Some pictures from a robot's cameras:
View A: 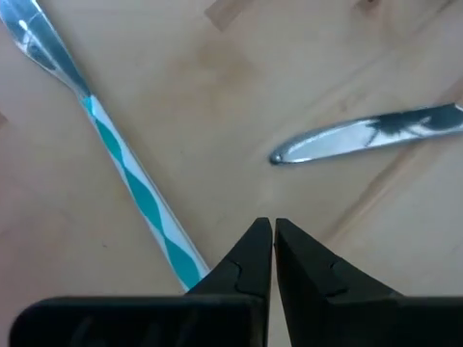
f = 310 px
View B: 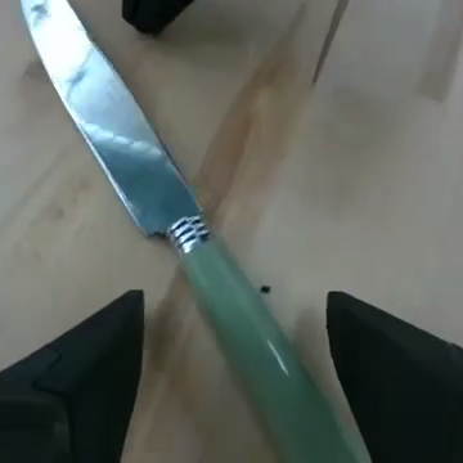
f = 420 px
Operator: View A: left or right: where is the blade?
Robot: right
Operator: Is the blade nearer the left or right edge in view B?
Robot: left
